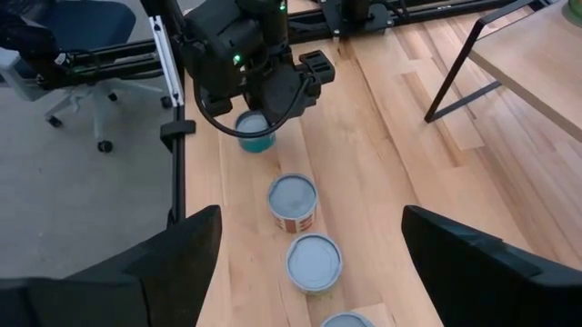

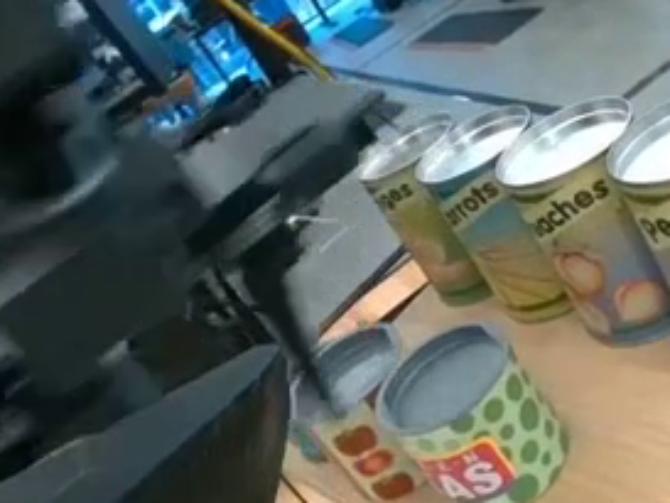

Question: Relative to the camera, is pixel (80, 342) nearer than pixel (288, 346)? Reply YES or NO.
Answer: YES.

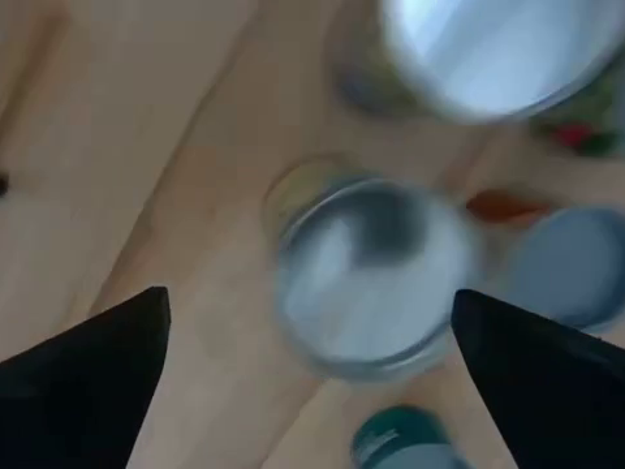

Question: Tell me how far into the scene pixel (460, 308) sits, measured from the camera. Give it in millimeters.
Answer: 107 mm.

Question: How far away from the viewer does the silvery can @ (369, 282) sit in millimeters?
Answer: 142 mm.

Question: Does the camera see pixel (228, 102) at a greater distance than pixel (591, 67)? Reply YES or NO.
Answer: YES.

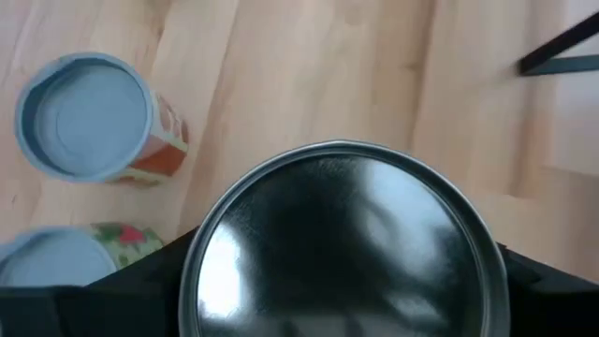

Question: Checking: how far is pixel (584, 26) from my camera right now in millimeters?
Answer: 166 mm.

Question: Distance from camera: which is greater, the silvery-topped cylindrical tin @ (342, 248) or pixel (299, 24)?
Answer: Pixel (299, 24).

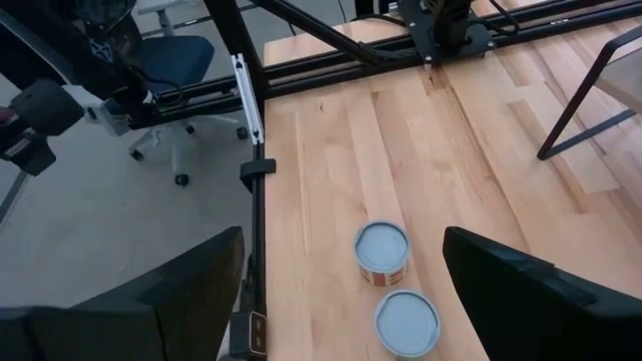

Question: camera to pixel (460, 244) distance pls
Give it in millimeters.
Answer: 99 mm.

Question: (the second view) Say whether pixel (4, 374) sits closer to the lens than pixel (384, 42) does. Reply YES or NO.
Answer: YES.

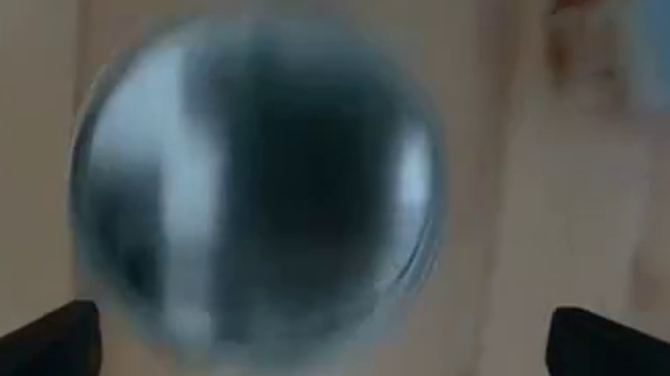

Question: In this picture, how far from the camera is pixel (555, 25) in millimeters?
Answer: 213 mm.

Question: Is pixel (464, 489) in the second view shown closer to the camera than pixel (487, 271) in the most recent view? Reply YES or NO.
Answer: NO.

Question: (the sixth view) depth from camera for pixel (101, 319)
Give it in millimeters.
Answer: 218 mm.

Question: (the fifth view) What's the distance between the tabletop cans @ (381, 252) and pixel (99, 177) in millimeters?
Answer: 1974 mm.

